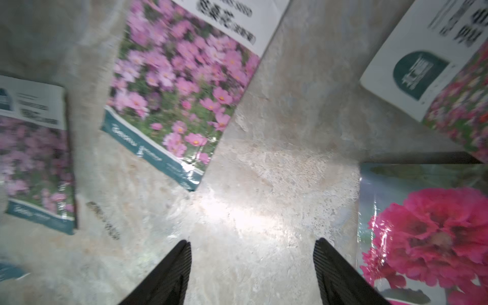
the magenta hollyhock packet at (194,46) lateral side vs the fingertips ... Left
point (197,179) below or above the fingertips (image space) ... Above
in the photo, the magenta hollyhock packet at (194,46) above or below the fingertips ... Above
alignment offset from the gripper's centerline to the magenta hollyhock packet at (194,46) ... 2 in to the left / 4 in up
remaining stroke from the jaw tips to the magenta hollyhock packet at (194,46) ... 4 in
